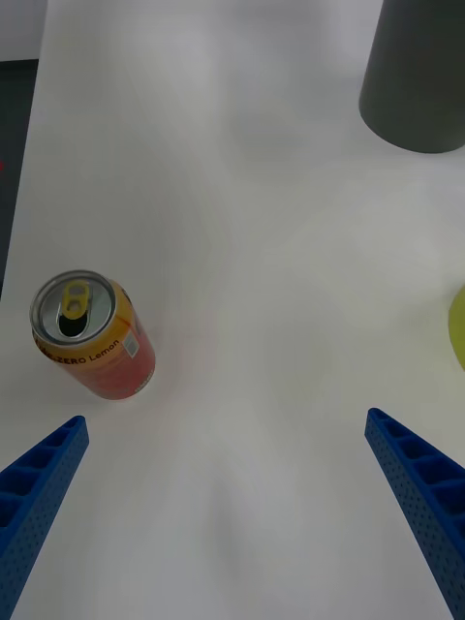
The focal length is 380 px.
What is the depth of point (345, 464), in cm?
31.6
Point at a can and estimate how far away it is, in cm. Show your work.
Location: (92, 336)
Opposite edges: (66, 371), (126, 294)
Apparent span = √((126 − 66)² + (371 − 294)²) = 98 px
Real span ≈ 6.3 cm
Depth = focal length × real span / apparent span = 380 × 6.3 / 98 = 24.4 cm
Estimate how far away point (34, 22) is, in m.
1.685
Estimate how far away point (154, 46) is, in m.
0.570
